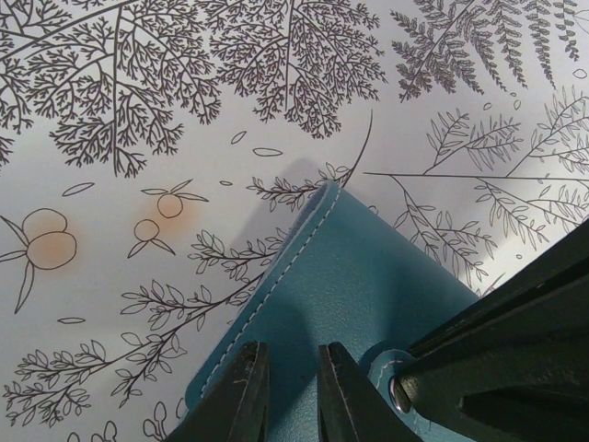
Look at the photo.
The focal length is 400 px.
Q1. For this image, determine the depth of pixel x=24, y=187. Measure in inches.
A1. roughly 4 inches

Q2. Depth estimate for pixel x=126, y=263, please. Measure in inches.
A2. roughly 4 inches

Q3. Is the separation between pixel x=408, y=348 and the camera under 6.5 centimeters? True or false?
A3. false

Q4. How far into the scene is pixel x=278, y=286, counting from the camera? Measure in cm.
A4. roughly 10 centimeters

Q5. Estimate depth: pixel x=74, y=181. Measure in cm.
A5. roughly 10 centimeters

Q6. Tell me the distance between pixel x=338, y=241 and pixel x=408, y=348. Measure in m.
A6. roughly 0.04 meters

